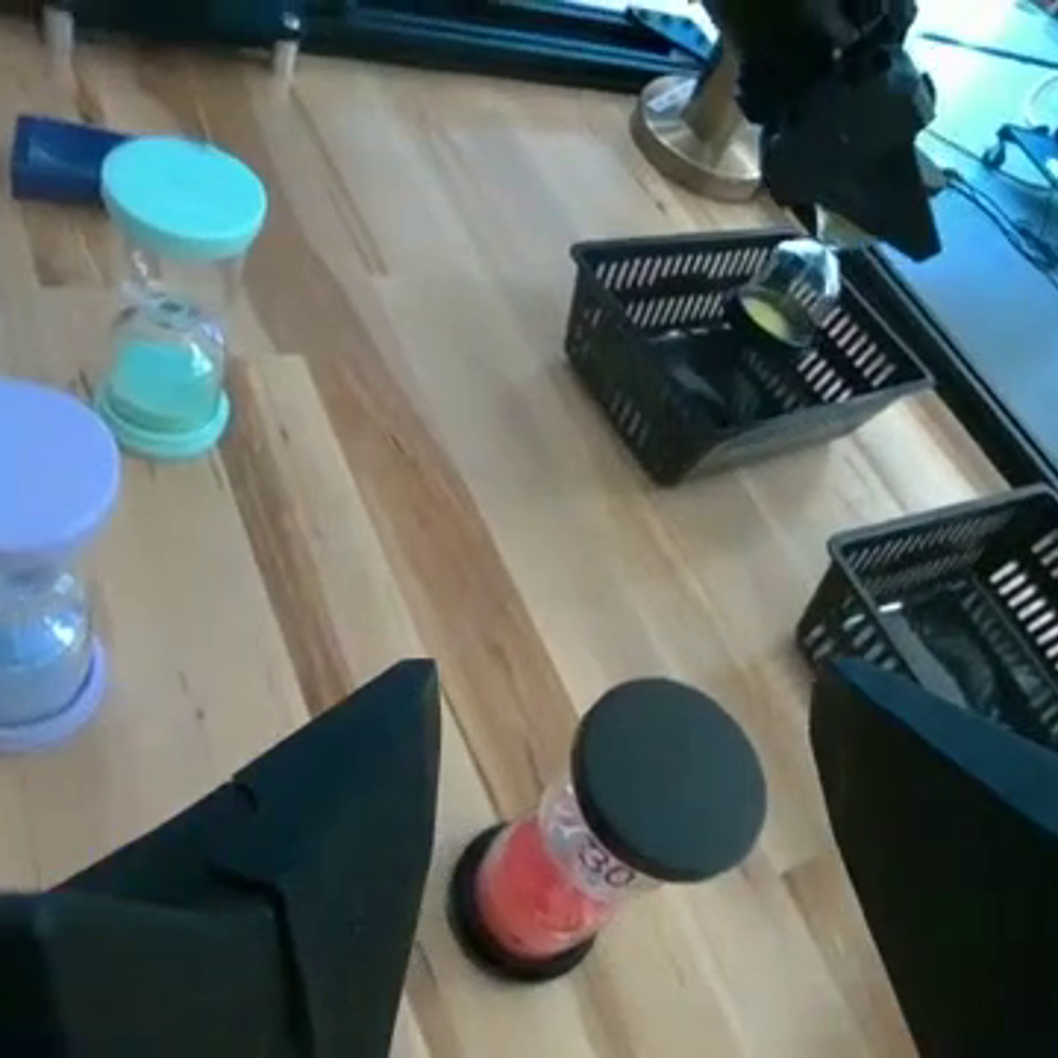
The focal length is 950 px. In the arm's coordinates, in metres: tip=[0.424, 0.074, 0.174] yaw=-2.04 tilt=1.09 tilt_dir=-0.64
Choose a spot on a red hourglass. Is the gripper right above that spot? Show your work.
Red hourglass: at (618, 830)
Where the gripper would land: (378, 1040)
Gap right in the picture ≈ 0.032 m
Gap up in the picture ≈ 0.023 m
Picture right, in the arm's axes = (cos(yaw), sin(yaw)) = (cos(-2.04), sin(-2.04)) = (-0.452, -0.892)
Picture up, in the arm's axes = (-sin(yaw), cos(yaw)) = (0.892, -0.452)
Move = gap right × picture right + gap up × picture up = 0.032 × (-0.452, -0.892) + 0.023 × (0.892, -0.452) = (0.006, -0.039) m
Goal = tip + move = (0.424, 0.074) + (0.006, -0.039) = (0.430, 0.035) m
Distance to move = √(0.006² + (-0.039)²) = 0.039 m
Lined up (within 0.02 m)? 0.039 ≥ 0.02, so no
